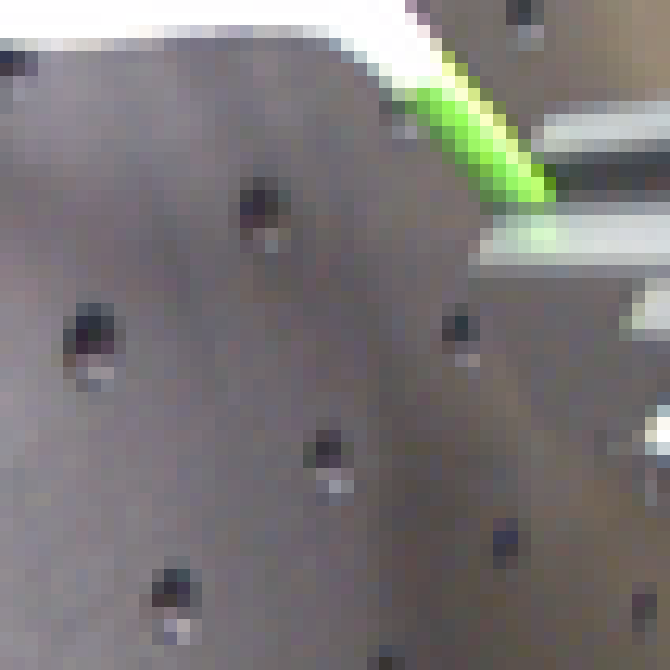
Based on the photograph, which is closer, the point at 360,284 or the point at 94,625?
the point at 94,625

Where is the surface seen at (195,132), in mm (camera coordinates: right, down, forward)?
(-15, -17, 146)

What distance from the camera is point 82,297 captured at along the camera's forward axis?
137mm

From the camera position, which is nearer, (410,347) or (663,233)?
(663,233)

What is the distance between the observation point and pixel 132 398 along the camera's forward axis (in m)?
0.142

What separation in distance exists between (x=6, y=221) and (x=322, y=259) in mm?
42

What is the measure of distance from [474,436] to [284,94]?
0.046 metres

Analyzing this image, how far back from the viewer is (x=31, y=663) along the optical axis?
13.6cm

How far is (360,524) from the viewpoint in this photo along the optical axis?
164 millimetres

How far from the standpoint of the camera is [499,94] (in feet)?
0.582

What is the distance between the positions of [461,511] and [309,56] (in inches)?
1.99

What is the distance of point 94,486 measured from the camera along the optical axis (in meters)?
0.140

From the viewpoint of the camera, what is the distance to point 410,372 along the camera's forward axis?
0.168 m

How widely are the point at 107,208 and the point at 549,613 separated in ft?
0.276

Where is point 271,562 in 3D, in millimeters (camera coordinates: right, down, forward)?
(-7, 20, 155)

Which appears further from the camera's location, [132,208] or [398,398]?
[398,398]

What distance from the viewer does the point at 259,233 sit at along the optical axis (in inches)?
6.25
